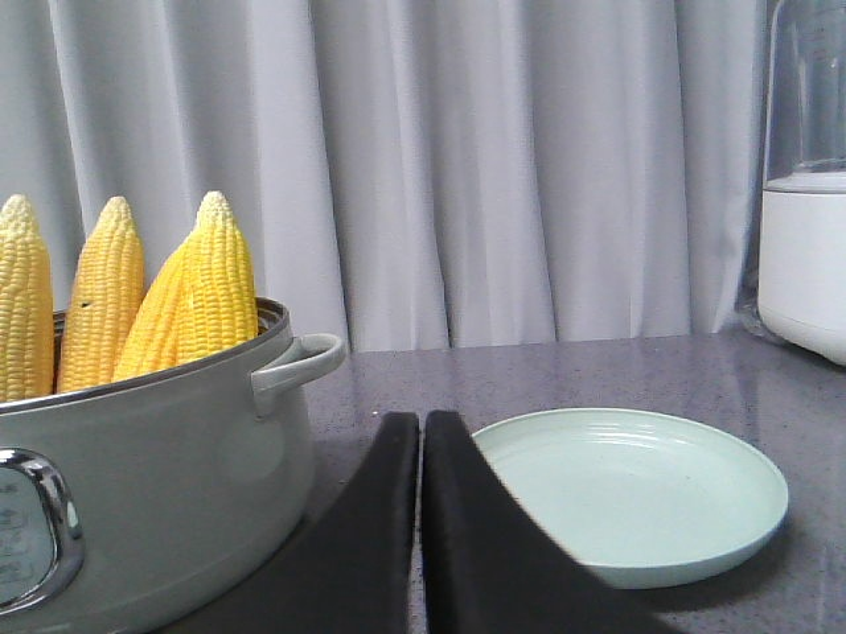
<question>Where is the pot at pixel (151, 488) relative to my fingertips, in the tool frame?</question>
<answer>12.0cm left; 11.6cm down; 14.6cm forward.</answer>
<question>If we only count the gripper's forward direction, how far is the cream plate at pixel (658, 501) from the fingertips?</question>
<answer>Approx. 22.4cm.</answer>
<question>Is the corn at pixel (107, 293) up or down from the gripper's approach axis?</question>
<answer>Down.</answer>
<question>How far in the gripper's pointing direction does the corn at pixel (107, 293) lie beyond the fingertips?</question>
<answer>Approx. 31.4cm.</answer>
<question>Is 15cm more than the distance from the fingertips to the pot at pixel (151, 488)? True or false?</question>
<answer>False.</answer>
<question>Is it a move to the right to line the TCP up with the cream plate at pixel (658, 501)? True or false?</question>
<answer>True.</answer>
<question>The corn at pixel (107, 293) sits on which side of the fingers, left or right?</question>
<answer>Left.</answer>
